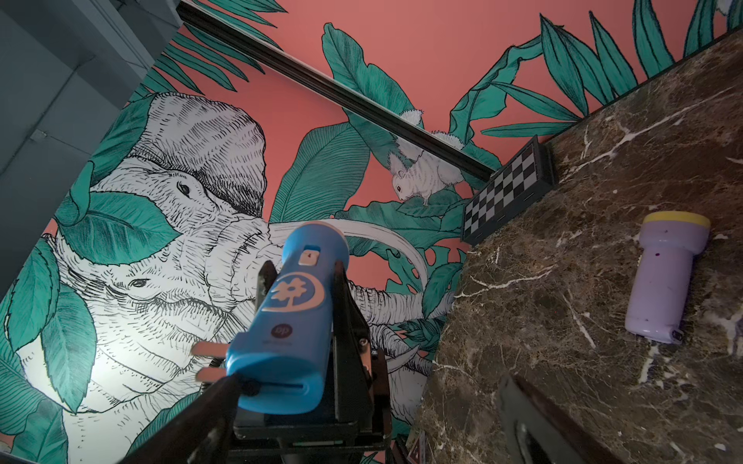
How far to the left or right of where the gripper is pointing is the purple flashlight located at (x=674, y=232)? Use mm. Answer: right by 302
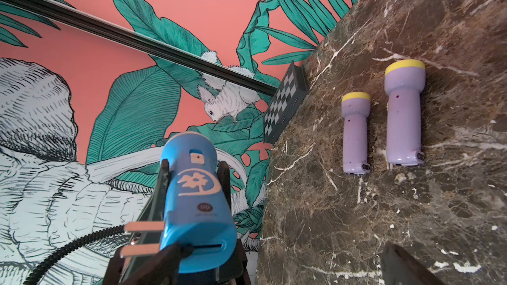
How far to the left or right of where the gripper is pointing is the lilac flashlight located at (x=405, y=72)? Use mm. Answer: right by 152
